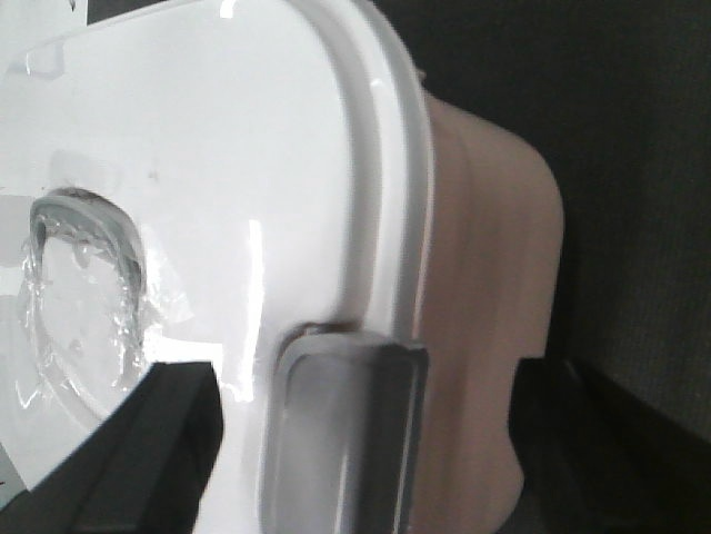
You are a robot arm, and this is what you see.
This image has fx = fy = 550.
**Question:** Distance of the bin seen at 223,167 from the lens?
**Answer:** about 5.9 inches

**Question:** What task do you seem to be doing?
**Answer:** I seem to be reaching for a lidded container, perhaps to open or close it.

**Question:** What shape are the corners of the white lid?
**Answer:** The corner in view is rounded.

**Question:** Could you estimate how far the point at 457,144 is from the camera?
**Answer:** about 6.4 inches

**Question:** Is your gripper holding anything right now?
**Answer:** No, the dark fingers look open and don't clearly hold anything.

